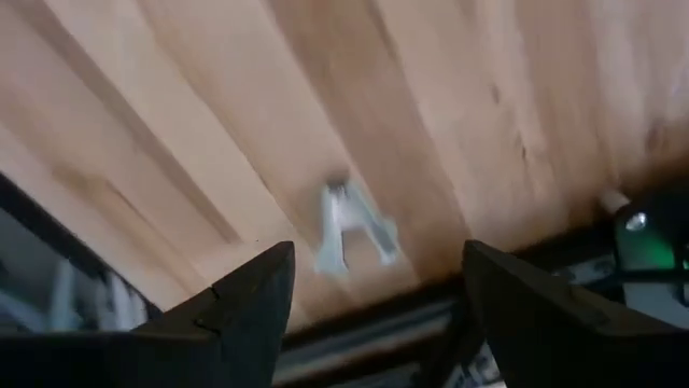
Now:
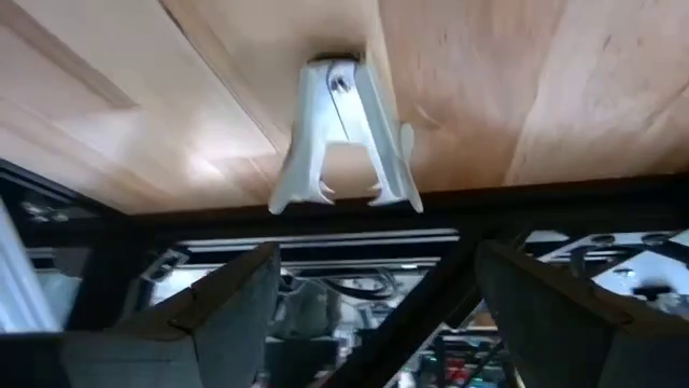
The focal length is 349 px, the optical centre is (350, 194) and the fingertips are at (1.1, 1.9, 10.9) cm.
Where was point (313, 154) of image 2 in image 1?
[335, 241]
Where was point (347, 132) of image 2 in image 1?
[351, 224]
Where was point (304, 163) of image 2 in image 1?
[330, 248]
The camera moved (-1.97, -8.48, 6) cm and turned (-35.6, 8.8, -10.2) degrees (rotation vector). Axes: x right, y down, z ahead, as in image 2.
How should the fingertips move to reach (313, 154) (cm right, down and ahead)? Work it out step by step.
In image 1: (335, 241)
Lens distortion: small
Corrected for the turn = (335, 241) rotated by (35.6, -8.8, 10.2) degrees = (286, -1)
Shift in y = -1 - 154 = -155 px
Pixels from centre = -1 - 194 = -195 px
Depth = (focal length * move down - pixels from centre * move ahead) / shift = (349 * (-8.48) - (-195) * 6) / (-155) = (-2959.52 - (-1170)) / (-155) = -1789.52 / (-155) = 11.5 cm
Right of the camera = (x - centre x) * depth / focal length = (313 - 350) * 11.5 / 349 = -1.2 cm
Down from the camera = (y - centre y) * depth / focal length = (154 - 194) * 11.5 / 349 = -1.3 cm
From the fingertips = (right, down, depth) - fingertips = (-1.2, -1.3, 11.5) - (1.1, 1.9, 10.9) = (-2.3, -3.2, 0.6) cm
Is that point where the fingertips would close? no
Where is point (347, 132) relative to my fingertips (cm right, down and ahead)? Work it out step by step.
In image 1: (351, 224)
Lens distortion: small
Corrected for the turn = (351, 224) rotated by (35.6, -8.8, 10.2) degrees = (307, -19)
Shift in y = -19 - 132 = -151 px
Pixels from centre = -19 - 194 = -213 px
Depth = (focal length * move down - pixels from centre * move ahead) / shift = (349 * (-8.48) - (-213) * 6) / (-151) = (-2959.52 - (-1278)) / (-151) = -1681.52 / (-151) = 11.1 cm
Right of the camera = (x - centre x) * depth / focal length = (347 - 350) * 11.1 / 349 = -0.1 cm
Down from the camera = (y - centre y) * depth / focal length = (132 - 194) * 11.1 / 349 = -2.0 cm
From the fingertips = (right, down, depth) - fingertips = (-0.1, -2.0, 11.1) - (1.1, 1.9, 10.9) = (-1.2, -3.9, 0.2) cm
Is that point where the fingertips would close? no
